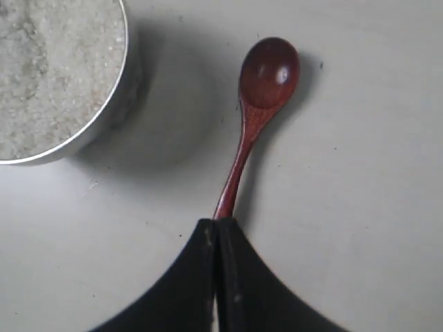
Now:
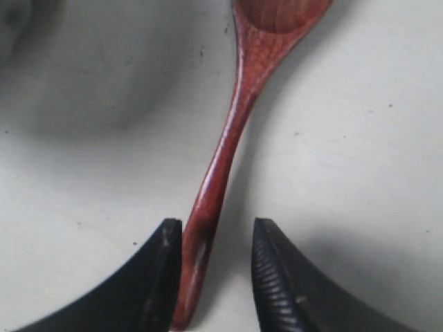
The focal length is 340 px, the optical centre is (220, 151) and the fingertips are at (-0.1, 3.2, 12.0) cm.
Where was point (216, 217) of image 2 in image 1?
[230, 216]
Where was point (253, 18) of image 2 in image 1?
[250, 101]
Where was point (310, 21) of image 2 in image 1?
[281, 102]
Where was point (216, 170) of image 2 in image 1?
[229, 186]
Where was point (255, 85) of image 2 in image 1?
[251, 137]
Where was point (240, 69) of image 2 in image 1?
[244, 128]
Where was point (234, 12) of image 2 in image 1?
[240, 98]
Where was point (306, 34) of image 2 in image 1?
[280, 109]
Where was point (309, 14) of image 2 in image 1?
[281, 98]
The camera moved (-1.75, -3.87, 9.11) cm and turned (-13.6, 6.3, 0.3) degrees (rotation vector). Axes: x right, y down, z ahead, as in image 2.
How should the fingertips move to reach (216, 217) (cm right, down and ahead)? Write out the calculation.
In image 1: (230, 216)
Lens distortion: small
Without the rotation = (230, 216) rotated by (13.6, -6.3, -0.3) degrees = (193, 135)
Parallax in y = 135 − 217 = -82 px
Pixels from centre = 135 − 151 = -16 px
Depth = (focal length × move down − pixels from centre × move ahead) ÷ parallax = (340 × (-3.87) − (-16) × 9.11) ÷ (-82) = (-1315.8 − (-145.76)) ÷ (-82) = -1170.04 ÷ (-82) = 14.3 cm
Right of the camera = (x − centre x) × depth ÷ focal length = (216 − 220) × 14.3 ÷ 340 = -0.2 cm
Down from the camera = (y − centre y) × depth ÷ focal length = (217 − 151) × 14.3 ÷ 340 = 2.8 cm
Offset = (right, down, depth) − fingertips = (-0.2, 2.8, 14.3) − (-0.1, 3.2, 12.0) = (-0.1, -0.4, 2.3) cm
Between the fingers? no
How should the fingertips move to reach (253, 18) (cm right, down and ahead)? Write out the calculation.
In image 1: (250, 101)
Lens distortion: small
Without the rotation = (250, 101) rotated by (13.6, -6.3, -0.3) degrees = (213, 14)
Parallax in x = 213 − 253 = -40 px
Pixels from centre = 213 − 220 = -7 px
Depth = (focal length × move right − pixels from centre × move ahead) ÷ parallax = (340 × (-1.75) − (-7) × 9.11) ÷ (-40) = (-595 − (-63.77)) ÷ (-40) = -531.23 ÷ (-40) = 13.3 cm
Right of the camera = (x − centre x) × depth ÷ focal length = (253 − 220) × 13.3 ÷ 340 = 1.3 cm
Down from the camera = (y − centre y) × depth ÷ focal length = (18 − 151) × 13.3 ÷ 340 = -5.2 cm
Offset = (right, down, depth) − fingertips = (1.3, -5.2, 13.3) − (-0.1, 3.2, 12.0) = (1.4, -8.4, 1.3) cm
Between the fingers? no
